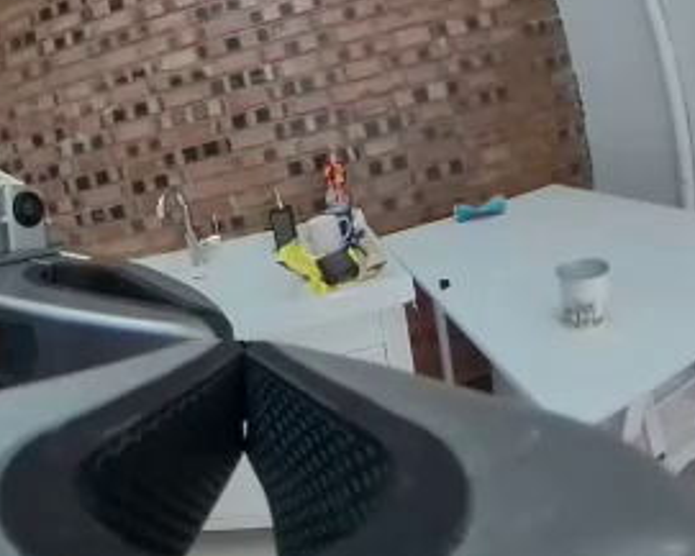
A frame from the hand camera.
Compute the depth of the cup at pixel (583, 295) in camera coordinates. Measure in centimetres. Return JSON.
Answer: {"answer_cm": 53.9}
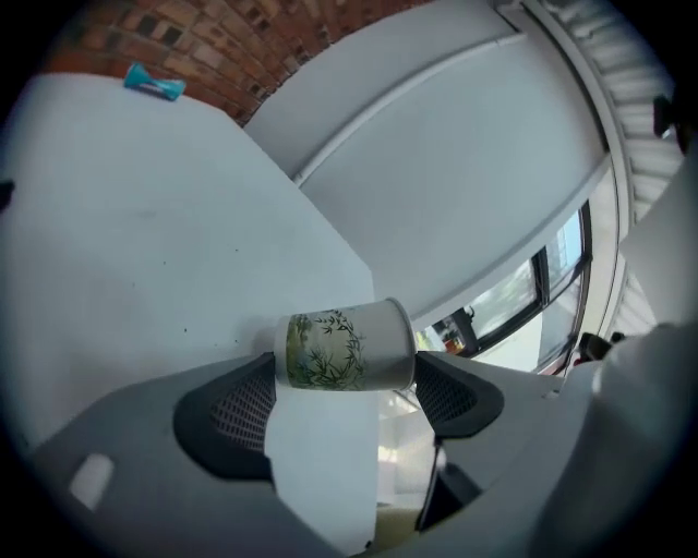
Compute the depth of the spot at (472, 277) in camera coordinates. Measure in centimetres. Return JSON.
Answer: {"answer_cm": 72.1}
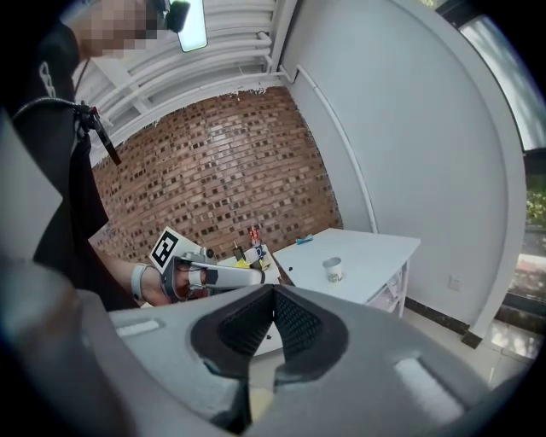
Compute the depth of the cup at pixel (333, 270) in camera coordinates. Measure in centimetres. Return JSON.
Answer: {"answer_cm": 43.7}
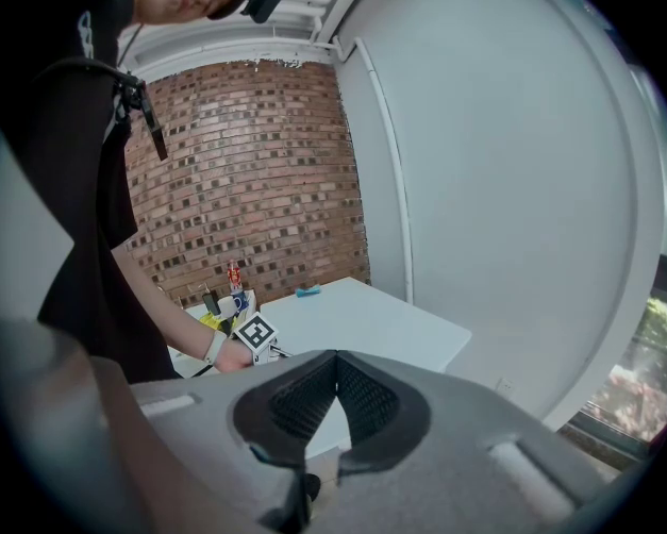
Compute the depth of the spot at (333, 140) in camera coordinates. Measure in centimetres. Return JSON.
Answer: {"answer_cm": 94.4}
